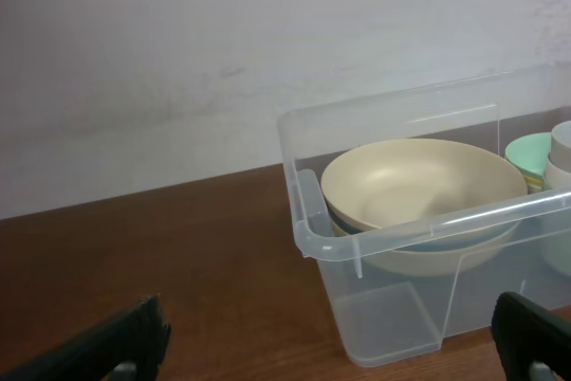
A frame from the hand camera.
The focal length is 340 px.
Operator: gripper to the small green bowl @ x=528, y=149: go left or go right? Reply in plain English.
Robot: Confirmed: right.
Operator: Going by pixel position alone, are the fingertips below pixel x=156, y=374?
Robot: No.
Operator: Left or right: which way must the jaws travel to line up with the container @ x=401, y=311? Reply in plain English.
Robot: For the container @ x=401, y=311, it's right.
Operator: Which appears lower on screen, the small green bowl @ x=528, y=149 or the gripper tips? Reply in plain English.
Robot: The gripper tips are lower in the image.
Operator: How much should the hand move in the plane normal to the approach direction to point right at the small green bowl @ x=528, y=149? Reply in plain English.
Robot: Go 8.7 inches right and 2.2 inches down.
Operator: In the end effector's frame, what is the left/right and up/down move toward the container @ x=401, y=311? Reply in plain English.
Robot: It's 1.8 inches right and 4.0 inches down in the gripper's frame.
